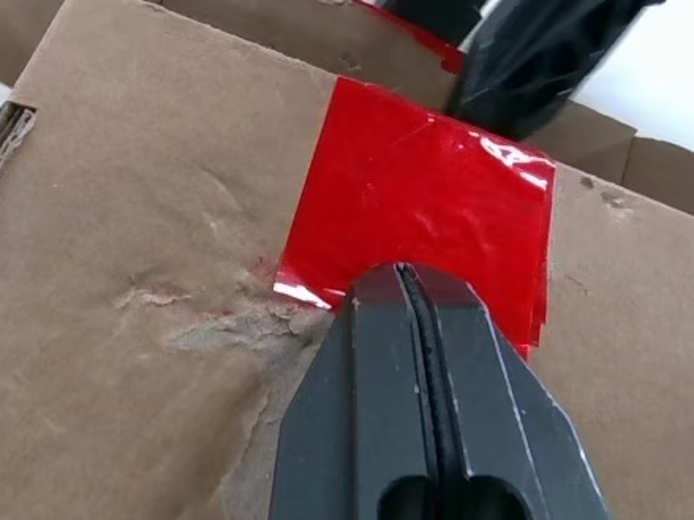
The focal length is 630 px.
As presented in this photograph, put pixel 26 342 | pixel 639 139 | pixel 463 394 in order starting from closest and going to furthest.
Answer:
1. pixel 463 394
2. pixel 26 342
3. pixel 639 139

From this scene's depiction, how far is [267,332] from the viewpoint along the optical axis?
0.337 feet

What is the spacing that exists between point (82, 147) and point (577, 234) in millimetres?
93

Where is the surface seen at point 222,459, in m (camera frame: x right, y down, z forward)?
(-0.018, 0.030, 0.094)

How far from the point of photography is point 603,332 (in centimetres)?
11.7

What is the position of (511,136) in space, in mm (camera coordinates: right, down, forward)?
(36, -27, 134)

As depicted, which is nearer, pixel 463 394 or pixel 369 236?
pixel 463 394

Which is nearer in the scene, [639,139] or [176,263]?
[176,263]

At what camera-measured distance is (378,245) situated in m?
0.113

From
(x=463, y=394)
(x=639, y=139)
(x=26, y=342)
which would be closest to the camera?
(x=463, y=394)

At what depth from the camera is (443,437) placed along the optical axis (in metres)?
0.066

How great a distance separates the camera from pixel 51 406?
0.299ft

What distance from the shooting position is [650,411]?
11.4cm

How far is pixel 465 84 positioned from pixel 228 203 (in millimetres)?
55

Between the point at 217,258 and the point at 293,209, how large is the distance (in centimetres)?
1.6

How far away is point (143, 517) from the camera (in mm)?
81

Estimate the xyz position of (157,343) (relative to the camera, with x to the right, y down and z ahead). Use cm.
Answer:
(-3.0, 1.3, 9.8)

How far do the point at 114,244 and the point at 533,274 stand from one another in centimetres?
7.4

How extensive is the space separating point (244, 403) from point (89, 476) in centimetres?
2.5

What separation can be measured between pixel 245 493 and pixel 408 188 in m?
0.060

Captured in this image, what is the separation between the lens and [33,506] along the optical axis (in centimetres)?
7.9

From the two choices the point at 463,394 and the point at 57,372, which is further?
the point at 57,372

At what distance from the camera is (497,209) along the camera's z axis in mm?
119
